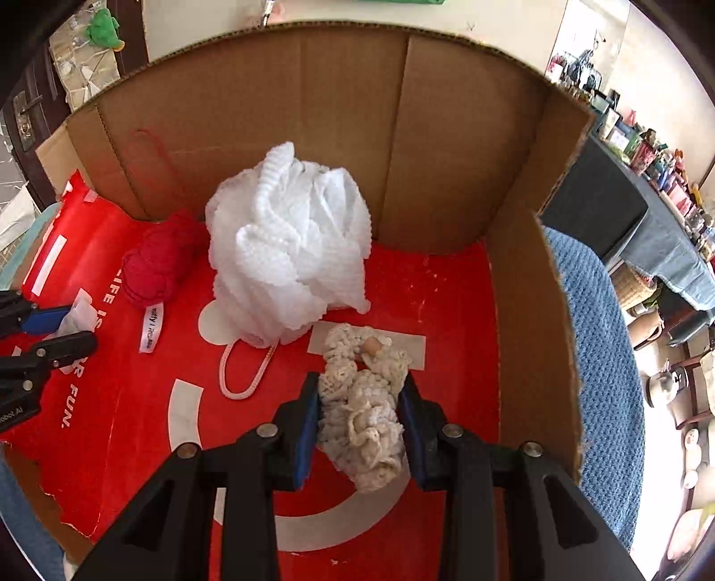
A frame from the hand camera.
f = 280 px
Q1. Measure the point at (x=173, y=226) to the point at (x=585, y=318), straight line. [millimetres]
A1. approx. 320 mm

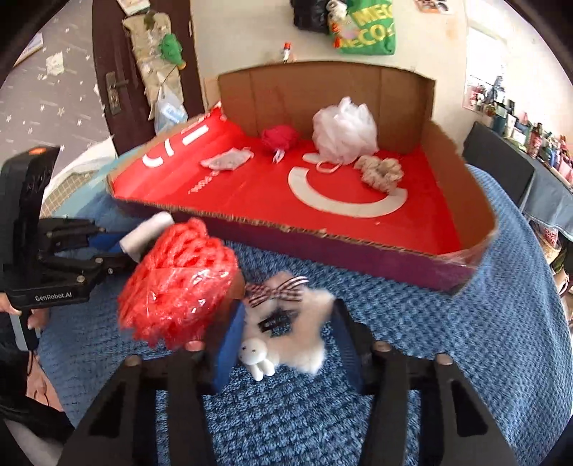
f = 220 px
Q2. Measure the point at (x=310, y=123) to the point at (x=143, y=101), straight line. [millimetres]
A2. approx. 1197 mm

